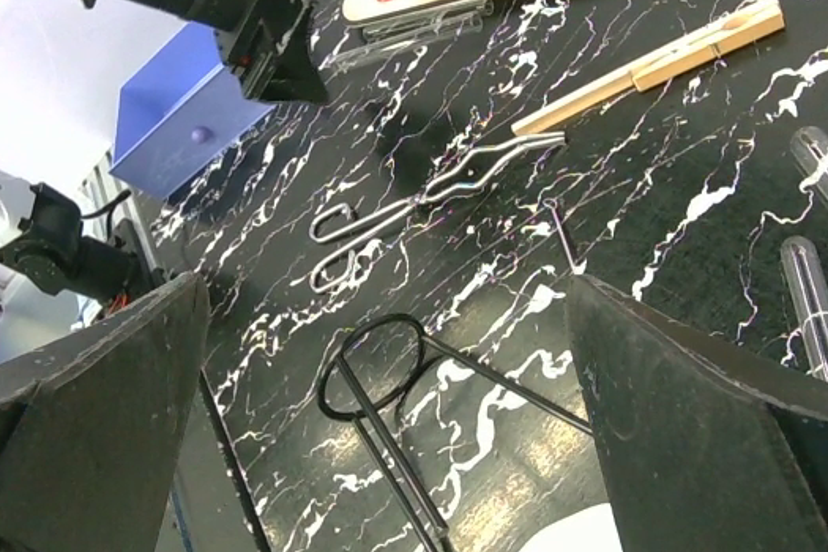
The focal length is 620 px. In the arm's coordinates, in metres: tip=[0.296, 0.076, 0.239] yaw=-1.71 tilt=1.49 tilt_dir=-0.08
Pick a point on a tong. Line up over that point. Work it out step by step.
Tong: at (363, 231)
Where the gripper would land: (656, 458)
Error right in the image ≈ -0.189 m
Error up in the image ≈ 0.204 m
Image right, in the arm's axes = (cos(yaw), sin(yaw)) = (cos(-1.71), sin(-1.71)) = (-0.139, -0.990)
Image up, in the arm's axes = (-sin(yaw), cos(yaw)) = (0.990, -0.139)
Move = error right * image right + error up * image up = -0.189 * (-0.139, -0.990) + 0.204 * (0.990, -0.139) = (0.228, 0.159) m
New position = tip + move = (0.296, 0.076) + (0.228, 0.159) = (0.524, 0.235) m
Distance to move = sqrt(0.228^2 + 0.159^2) = 0.278 m
Lined up before moving (within 0.02 m)? 0.278 >= 0.02, so no
